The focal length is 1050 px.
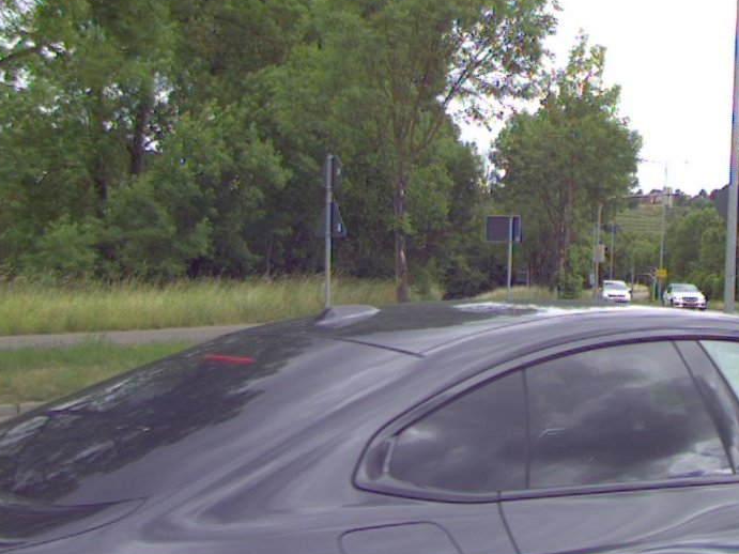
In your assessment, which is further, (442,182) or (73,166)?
(442,182)

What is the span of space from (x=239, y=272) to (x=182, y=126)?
576 centimetres

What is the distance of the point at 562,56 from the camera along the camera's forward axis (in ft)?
112

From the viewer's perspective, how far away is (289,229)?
3963 centimetres

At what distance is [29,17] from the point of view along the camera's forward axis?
15.6 metres

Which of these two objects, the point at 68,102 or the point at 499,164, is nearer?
the point at 68,102

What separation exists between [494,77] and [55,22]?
404 inches

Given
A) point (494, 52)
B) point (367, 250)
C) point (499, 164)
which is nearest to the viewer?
point (494, 52)

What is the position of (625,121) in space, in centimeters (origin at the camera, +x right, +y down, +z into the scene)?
(847, -493, 3419)

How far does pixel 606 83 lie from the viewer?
34310mm

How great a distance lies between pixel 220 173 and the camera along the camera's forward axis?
34.5 metres

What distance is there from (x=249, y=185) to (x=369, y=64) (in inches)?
492

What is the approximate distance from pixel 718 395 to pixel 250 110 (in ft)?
112

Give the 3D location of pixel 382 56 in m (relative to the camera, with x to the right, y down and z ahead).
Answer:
(0.33, -4.80, 23.86)

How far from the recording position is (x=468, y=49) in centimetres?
2412

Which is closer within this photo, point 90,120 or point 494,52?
point 494,52

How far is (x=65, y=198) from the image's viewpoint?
36.3m

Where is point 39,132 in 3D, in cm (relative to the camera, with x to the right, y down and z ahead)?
(-1150, -489, 3799)

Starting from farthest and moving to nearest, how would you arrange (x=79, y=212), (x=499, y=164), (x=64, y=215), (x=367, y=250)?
1. (x=367, y=250)
2. (x=499, y=164)
3. (x=79, y=212)
4. (x=64, y=215)

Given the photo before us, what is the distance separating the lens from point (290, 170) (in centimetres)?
3580

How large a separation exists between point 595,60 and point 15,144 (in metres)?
19.4

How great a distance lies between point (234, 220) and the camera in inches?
1538

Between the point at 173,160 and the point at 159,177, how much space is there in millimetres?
651
